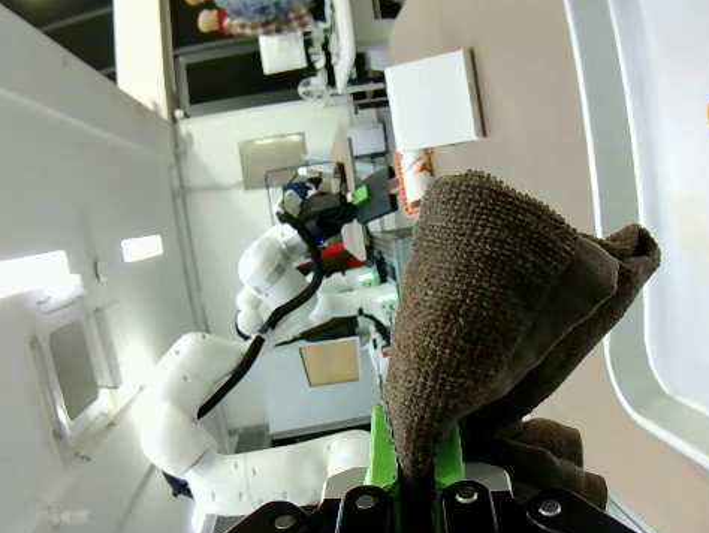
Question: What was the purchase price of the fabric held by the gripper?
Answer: The purchase price of the fabric cannot be determined from the photograph.

Question: From the camera's point of view, which is nearer: point (x=53, y=508) or the spot seen at (x=500, y=309)?
Answer: The spot seen at (x=500, y=309)

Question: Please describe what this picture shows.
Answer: The picture, which appears rotated sideways, shows a gripper holding a folded brown cloth beside a white tray on a table, with a robotic arm and a cluttered indoor workspace in the background.

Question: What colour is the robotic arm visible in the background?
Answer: The robotic arm in the background is predominantly white.

Question: How far away does point (x=648, y=316) sit from the point where this was shot?
Answer: 32 cm

Question: Depth of point (x=266, y=156) from the viewer?
Answer: 586 cm

